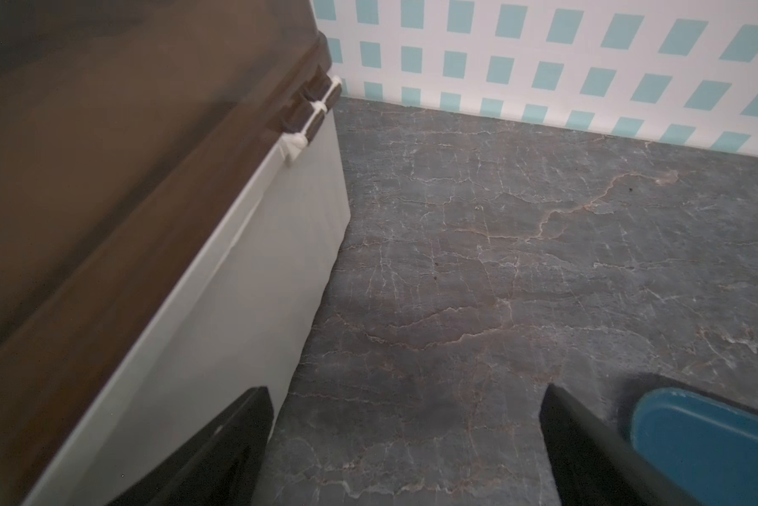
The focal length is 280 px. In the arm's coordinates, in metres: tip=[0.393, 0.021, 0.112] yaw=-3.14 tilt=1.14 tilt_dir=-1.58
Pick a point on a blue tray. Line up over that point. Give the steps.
Blue tray: pixel (723, 452)
Where the gripper would land: (401, 441)
Gap right in the picture ≈ 0.188 m
Gap up in the picture ≈ -0.007 m
Picture right, in the arm's axes = (cos(yaw), sin(yaw)) = (cos(-3.14), sin(-3.14)) = (-1.000, -0.002)
Picture up, in the arm's axes = (-sin(yaw), cos(yaw)) = (0.002, -1.000)
Move = gap right × picture right + gap up × picture up = 0.188 × (-1.000, -0.002) + (-0.007) × (0.002, -1.000) = (-0.188, 0.007) m
Goal = tip + move = (0.393, 0.021) + (-0.188, 0.007) = (0.205, 0.028) m
Distance to move = √((-0.188)² + 0.007²) = 0.188 m
Already lined up (within 0.02 m)? 0.188 ≥ 0.02, so no
